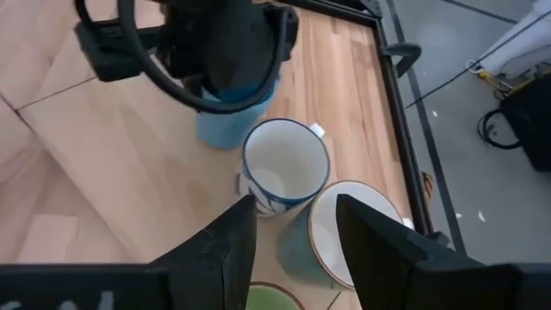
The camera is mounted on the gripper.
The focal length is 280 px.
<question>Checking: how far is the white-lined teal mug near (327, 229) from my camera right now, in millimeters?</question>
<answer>238 mm.</answer>
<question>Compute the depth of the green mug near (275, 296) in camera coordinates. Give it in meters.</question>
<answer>0.218 m.</answer>
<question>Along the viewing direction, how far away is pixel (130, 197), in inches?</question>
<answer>12.4 in.</answer>
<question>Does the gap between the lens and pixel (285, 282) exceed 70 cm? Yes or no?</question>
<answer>No.</answer>
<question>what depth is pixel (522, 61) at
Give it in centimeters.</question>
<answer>219.8 cm.</answer>
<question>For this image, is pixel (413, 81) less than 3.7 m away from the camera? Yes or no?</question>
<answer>Yes.</answer>
